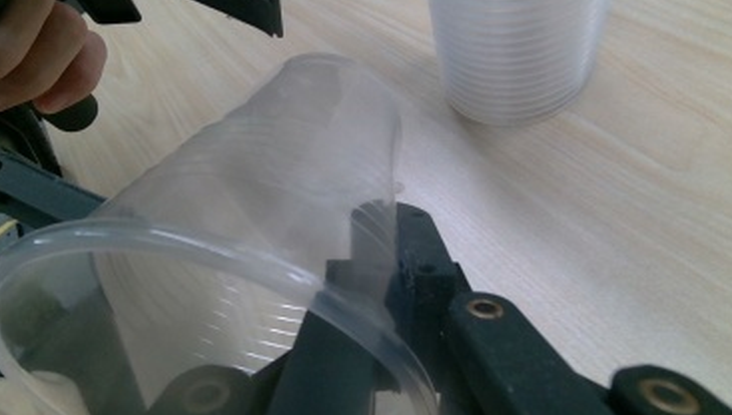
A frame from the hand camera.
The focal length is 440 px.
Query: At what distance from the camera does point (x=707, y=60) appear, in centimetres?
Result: around 19.4 centimetres
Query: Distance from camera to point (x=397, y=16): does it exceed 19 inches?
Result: no
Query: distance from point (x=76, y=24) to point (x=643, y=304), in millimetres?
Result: around 230 millimetres
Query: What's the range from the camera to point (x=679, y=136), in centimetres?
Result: around 18.1 centimetres
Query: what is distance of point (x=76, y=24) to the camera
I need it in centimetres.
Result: around 15.7 centimetres
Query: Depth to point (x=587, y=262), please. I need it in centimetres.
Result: around 16.7 centimetres
